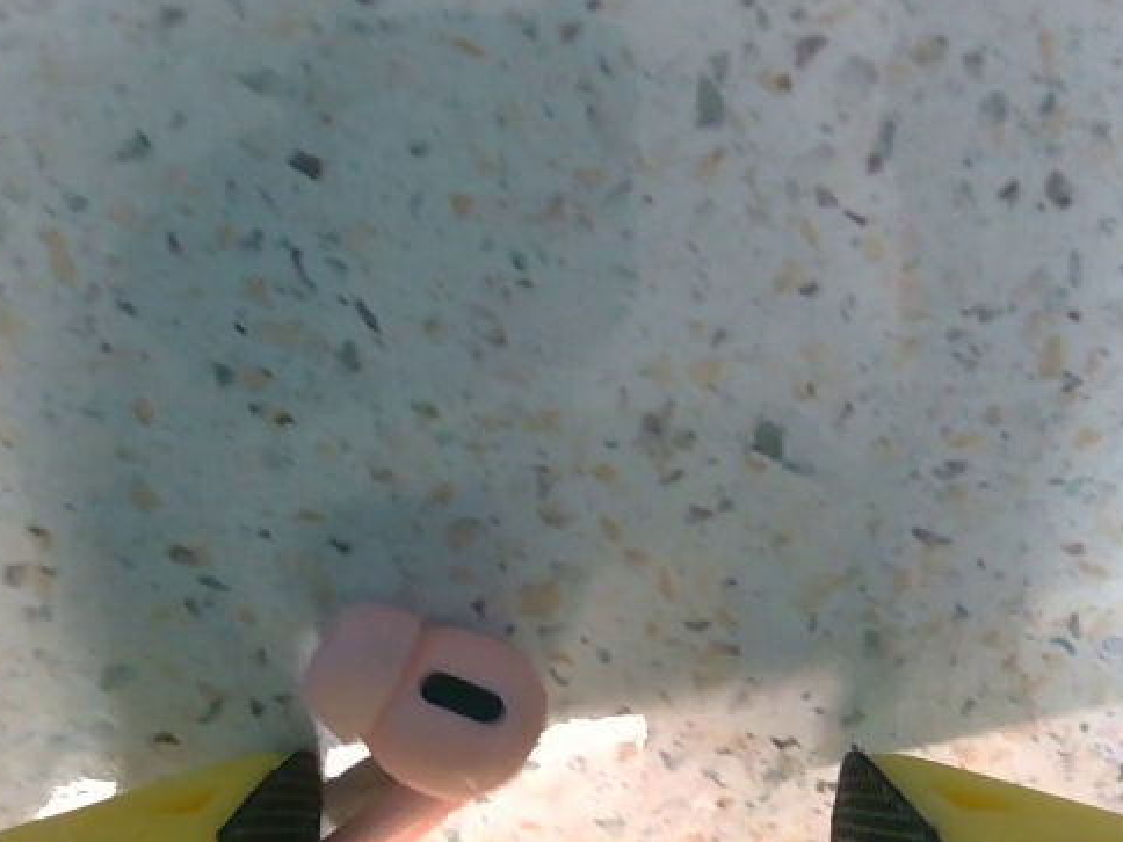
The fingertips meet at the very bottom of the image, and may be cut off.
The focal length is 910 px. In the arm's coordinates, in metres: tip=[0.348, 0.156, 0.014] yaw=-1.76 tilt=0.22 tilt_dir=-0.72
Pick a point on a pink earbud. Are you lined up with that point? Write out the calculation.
Pink earbud: at (448, 703)
Where the gripper would land: (571, 778)
Gap right in the picture: about -0.012 m
Gap up in the picture: about 0.015 m
Picture right, in the arm's axes = (cos(yaw), sin(yaw)) = (cos(-1.76), sin(-1.76)) = (-0.188, -0.982)
Picture up, in the arm's axes = (-sin(yaw), cos(yaw)) = (0.982, -0.188)
Move = gap right * picture right + gap up * picture up = -0.012 * (-0.188, -0.982) + 0.015 * (0.982, -0.188) = (0.017, 0.009) m
Target = tip + move = (0.348, 0.156) + (0.017, 0.009) = (0.365, 0.165) m
Distance to move = sqrt(0.017^2 + 0.009^2) = 0.019 m
Lined up (within 0.02 m)? 0.019 < 0.02, so yes
